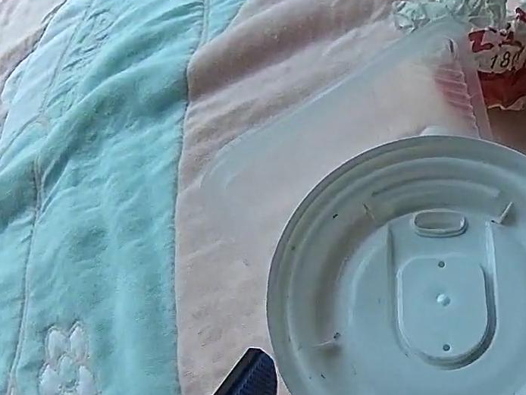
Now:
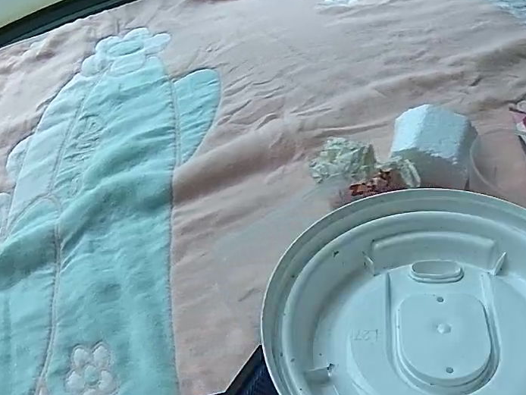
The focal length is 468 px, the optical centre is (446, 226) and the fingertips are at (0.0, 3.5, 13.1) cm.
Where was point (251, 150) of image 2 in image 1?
[305, 10]
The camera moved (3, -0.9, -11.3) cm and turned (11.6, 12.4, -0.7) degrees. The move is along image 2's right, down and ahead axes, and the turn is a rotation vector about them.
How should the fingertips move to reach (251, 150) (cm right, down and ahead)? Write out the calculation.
Same point in image 1: (305, 10)
Lens distortion: too large to triangulate
Depth ≈ 31.2 cm
Right of the camera ≈ -14.0 cm
Down from the camera ≈ -5.5 cm
From the fingertips = (right, down, depth) - fingertips = (-14.0, -5.5, 31.2) - (0.0, 3.5, 13.1) = (-14.0, -9.0, 18.1) cm
Would closing now pinch that exact spot? no
